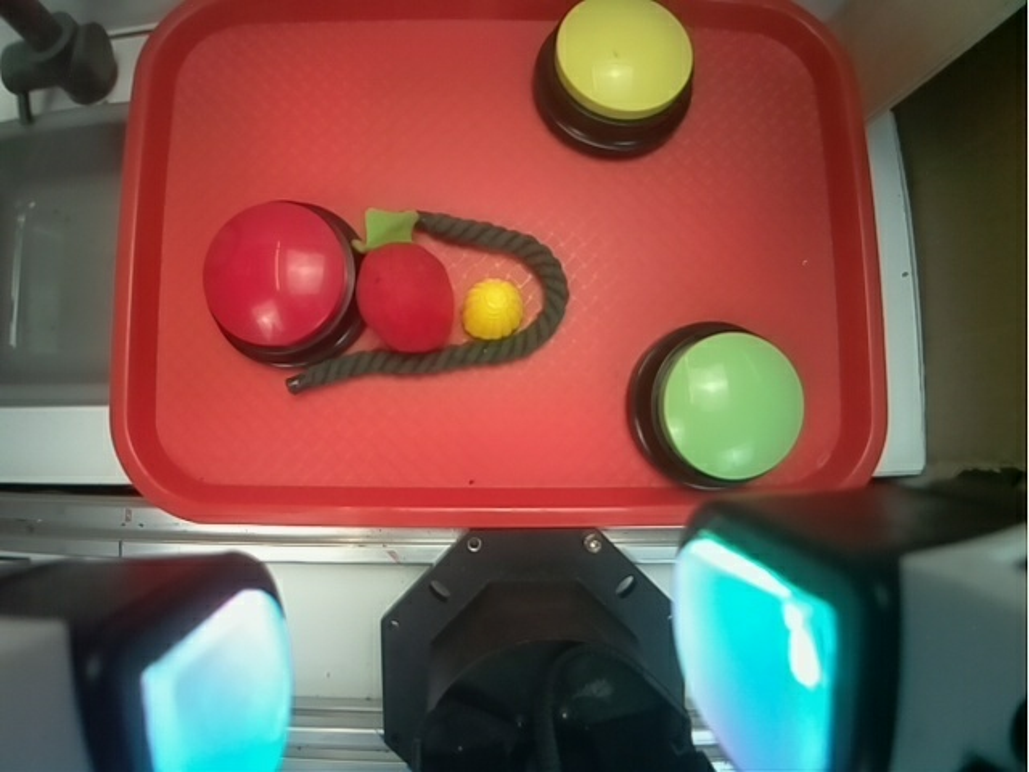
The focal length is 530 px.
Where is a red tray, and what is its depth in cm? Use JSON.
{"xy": [483, 459], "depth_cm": 28.1}
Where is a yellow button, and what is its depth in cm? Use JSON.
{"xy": [623, 57], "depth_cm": 25.6}
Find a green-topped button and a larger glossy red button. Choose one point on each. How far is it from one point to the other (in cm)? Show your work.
Green-topped button: at (732, 406), depth ≈ 24.8 cm
Larger glossy red button: at (277, 277), depth ≈ 24.5 cm
Difference in the image plane ≈ 22.2 cm
Depth difference = 24.8 − 24.5 = 0.3 cm
Straight-line distance = √(difference in the image plane² + depth difference²) = √(22.2² + 0.3²) = 22.2 cm
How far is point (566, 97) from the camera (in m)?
0.267
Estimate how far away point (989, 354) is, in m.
0.261
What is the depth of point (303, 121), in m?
0.290
